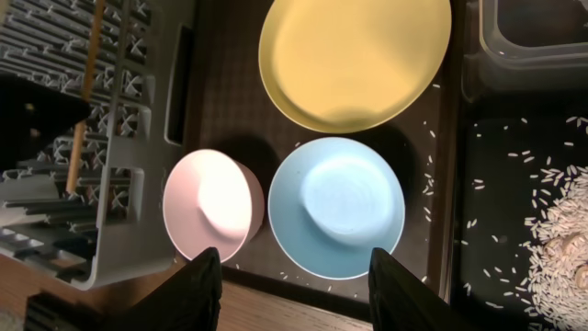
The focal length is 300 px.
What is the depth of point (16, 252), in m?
0.376
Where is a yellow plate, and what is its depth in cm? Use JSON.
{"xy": [352, 51], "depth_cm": 29.8}
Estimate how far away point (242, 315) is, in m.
0.342
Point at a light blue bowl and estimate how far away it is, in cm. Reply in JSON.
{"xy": [335, 202], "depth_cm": 29.5}
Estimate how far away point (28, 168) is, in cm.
45.8
